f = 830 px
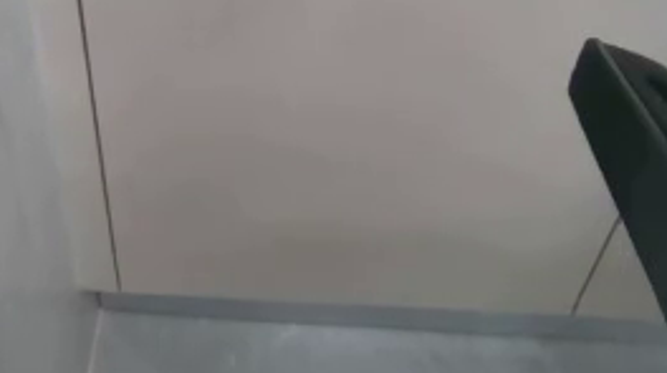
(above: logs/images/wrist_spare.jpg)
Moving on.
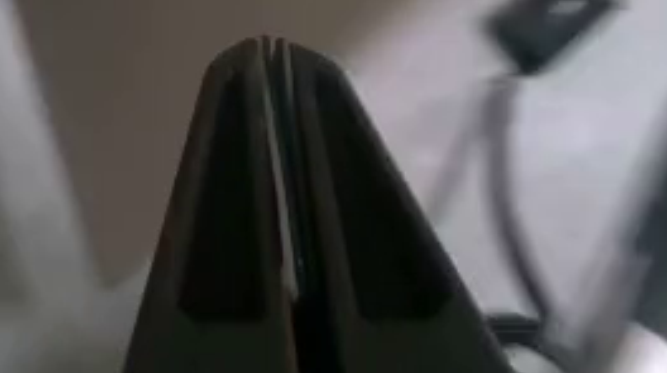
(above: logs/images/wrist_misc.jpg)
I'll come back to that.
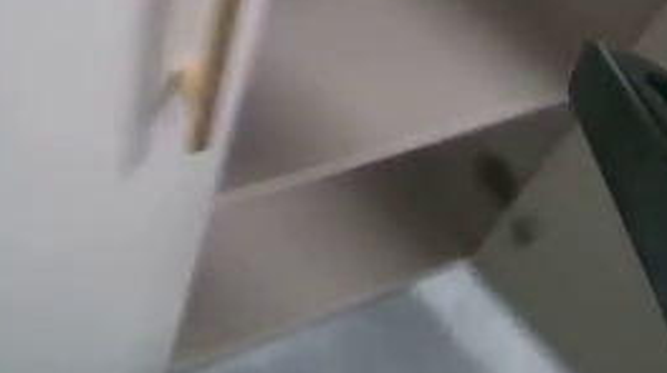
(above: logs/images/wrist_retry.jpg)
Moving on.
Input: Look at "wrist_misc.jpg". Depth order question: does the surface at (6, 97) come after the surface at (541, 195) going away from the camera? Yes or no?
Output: No.
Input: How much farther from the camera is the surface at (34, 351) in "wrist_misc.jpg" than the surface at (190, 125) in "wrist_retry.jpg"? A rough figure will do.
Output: 12 in.
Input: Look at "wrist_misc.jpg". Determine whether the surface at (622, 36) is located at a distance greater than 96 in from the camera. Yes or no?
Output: No.
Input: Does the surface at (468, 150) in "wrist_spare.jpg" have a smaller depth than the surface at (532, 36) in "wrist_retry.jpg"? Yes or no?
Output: Yes.
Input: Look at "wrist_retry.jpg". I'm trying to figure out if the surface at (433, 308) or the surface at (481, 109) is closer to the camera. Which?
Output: The surface at (481, 109).
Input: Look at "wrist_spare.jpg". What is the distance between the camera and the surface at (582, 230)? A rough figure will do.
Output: 27 in.
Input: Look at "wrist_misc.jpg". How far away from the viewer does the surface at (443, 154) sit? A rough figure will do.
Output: 37 in.
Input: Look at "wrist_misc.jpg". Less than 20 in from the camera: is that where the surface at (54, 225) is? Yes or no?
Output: No.
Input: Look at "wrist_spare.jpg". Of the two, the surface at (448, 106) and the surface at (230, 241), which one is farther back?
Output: The surface at (230, 241).
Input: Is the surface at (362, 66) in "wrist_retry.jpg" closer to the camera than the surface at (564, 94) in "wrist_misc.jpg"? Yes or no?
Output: Yes.
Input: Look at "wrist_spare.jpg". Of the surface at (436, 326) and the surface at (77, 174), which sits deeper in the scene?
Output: The surface at (436, 326).
